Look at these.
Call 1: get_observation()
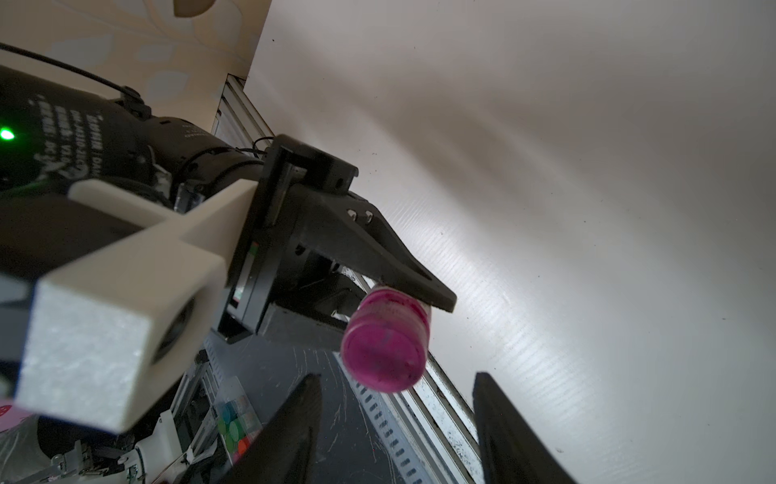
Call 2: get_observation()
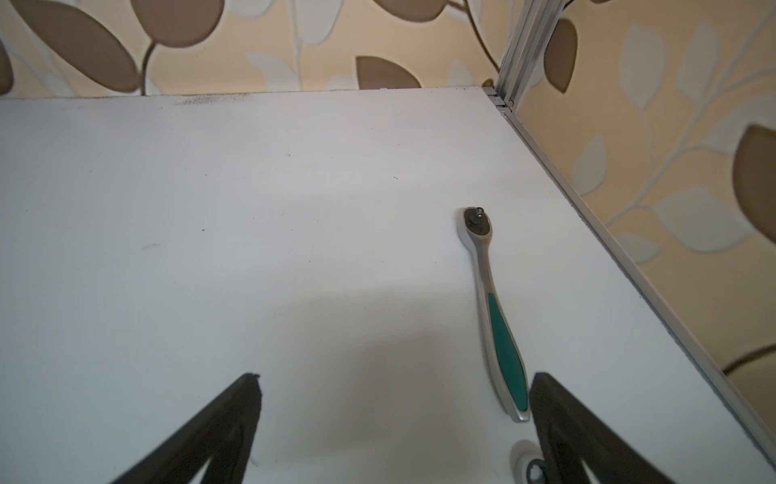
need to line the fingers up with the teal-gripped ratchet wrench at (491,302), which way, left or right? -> Going by the photo, right.
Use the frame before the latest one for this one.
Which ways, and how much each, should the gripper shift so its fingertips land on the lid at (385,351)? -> Approximately 0.3 cm left, 0.6 cm up and 1.1 cm forward.
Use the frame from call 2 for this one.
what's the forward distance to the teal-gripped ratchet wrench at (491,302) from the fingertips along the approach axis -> 11.5 cm forward.
